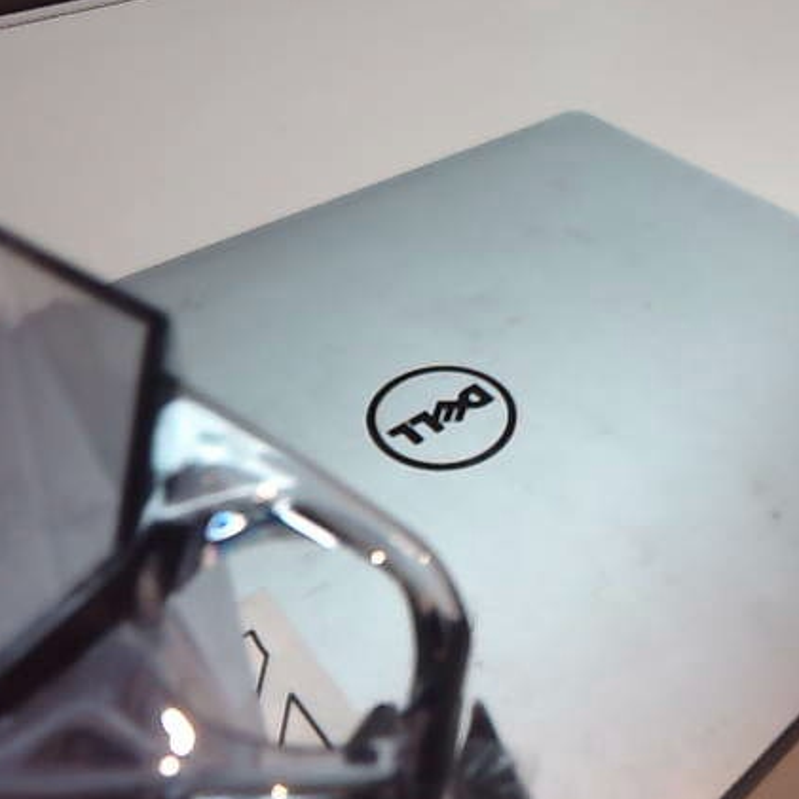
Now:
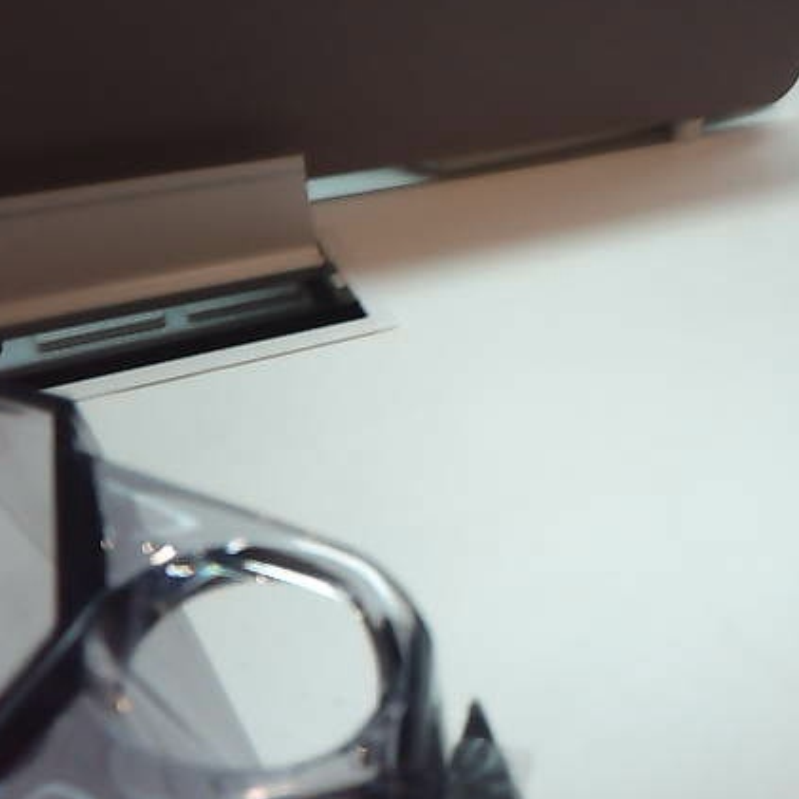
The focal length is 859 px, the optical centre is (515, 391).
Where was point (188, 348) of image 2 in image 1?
[41, 10]
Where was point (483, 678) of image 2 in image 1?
[347, 125]
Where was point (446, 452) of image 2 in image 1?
[288, 38]
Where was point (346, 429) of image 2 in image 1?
[198, 34]
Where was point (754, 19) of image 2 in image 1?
out of view
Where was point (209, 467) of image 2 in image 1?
[87, 61]
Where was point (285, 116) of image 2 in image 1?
out of view
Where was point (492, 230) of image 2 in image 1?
out of view
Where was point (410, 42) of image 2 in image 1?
out of view
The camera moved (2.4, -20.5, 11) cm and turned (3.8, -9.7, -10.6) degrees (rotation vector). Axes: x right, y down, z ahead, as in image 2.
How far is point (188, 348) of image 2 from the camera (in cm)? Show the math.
In image 1: (41, 10)
Lens distortion: small
Without the rotation = (41, 10) rotated by (-3.8, 9.7, 10.6) degrees = (289, 39)
Disparity in y = 39 - 348 = -309 px
Pixels from centre = 39 - 391 = -352 px
Depth = (focal length * move down - pixels from centre * move ahead) / disparity = (859 * (-20.5) - (-352) * 11) / (-309) = (-17609.5 - (-3872)) / (-309) = -13737.5 / (-309) = 44.5 cm
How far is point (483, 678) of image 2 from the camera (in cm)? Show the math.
In image 1: (347, 125)
Lens distortion: small
Without the rotation = (347, 125) rotated by (-3.8, 9.7, 10.6) degrees = (540, 177)
Disparity in y = 177 - 678 = -501 px
Pixels from centre = 177 - 391 = -214 px
Depth = (focal length * move down - pixels from centre * move ahead) / disparity = (859 * (-20.5) - (-214) * 11) / (-501) = (-17609.5 - (-2354)) / (-501) = -15255.5 / (-501) = 30.5 cm
